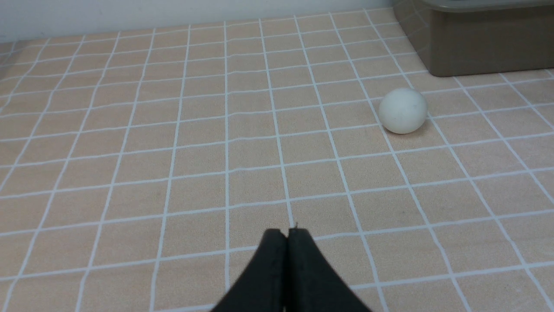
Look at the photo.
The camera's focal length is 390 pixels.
[INFO] the spot at [333, 170] depth value: 32.7 centimeters
[INFO] the spot at [24, 139] depth value: 37.2 centimeters
[INFO] the spot at [98, 119] depth value: 39.1 centimeters
[INFO] the spot at [508, 73] depth value: 42.1 centimeters
[INFO] the spot at [218, 132] depth value: 37.0 centimeters
[INFO] the spot at [373, 177] depth value: 32.0 centimeters
[INFO] the spot at [301, 122] distance from viewpoint: 37.6 centimeters
